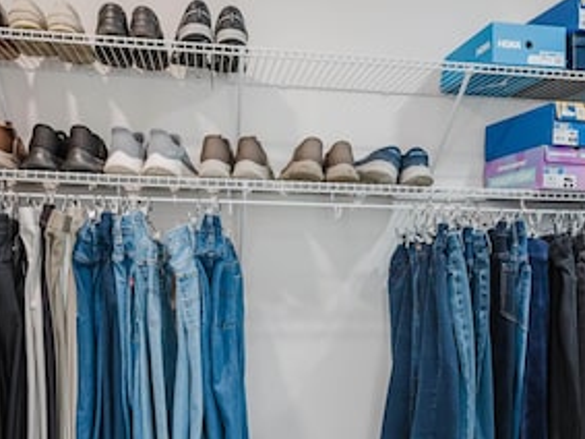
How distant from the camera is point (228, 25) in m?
1.71

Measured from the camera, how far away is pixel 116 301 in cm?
142

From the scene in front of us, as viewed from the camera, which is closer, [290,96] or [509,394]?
[509,394]

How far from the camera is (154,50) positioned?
174 cm

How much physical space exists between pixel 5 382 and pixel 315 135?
118 cm

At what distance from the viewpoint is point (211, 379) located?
1.47 m

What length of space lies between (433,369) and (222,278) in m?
0.59

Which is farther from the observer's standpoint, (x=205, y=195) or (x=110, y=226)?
(x=205, y=195)

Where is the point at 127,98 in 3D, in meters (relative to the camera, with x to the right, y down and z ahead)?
(-0.51, -0.36, 1.90)

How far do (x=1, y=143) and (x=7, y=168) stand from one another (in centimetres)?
7

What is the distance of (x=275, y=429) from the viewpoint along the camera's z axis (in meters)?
1.89

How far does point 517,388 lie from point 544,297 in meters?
0.25

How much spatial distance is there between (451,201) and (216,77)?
0.85 m

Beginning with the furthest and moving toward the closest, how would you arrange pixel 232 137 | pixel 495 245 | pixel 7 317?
pixel 232 137
pixel 495 245
pixel 7 317

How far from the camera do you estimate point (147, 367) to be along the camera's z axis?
55.7 inches

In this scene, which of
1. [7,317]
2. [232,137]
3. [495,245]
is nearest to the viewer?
[7,317]

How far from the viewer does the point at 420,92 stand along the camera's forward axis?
80.8 inches

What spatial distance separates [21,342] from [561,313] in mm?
1354

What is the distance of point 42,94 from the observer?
1862mm

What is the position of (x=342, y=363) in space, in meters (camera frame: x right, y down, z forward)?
(0.16, 0.48, 1.95)

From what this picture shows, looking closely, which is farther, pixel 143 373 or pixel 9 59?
pixel 9 59

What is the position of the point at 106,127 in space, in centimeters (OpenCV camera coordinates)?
(-58, -28, 189)

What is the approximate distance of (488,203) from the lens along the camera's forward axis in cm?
208
